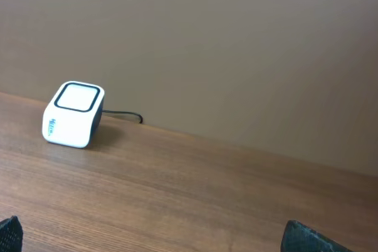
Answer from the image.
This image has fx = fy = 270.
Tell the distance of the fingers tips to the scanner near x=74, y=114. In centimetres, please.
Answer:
It measures 41.6 centimetres.
